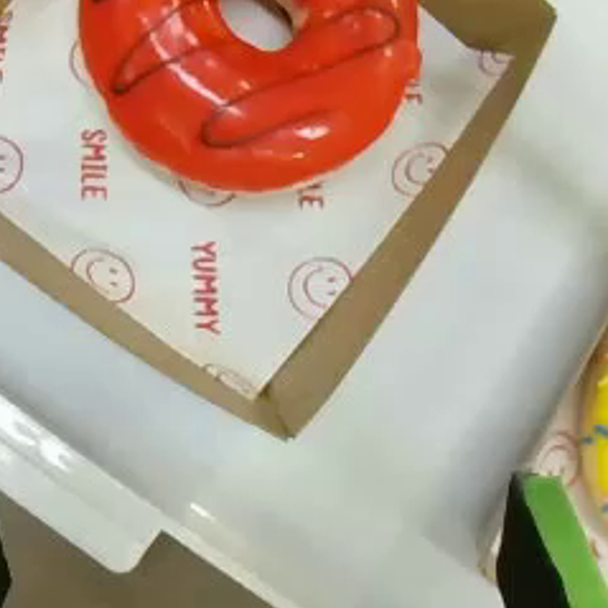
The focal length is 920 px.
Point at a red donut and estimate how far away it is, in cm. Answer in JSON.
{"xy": [240, 118], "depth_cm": 22.5}
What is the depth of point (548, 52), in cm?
27.1
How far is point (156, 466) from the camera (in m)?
0.233
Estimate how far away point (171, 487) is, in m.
0.233
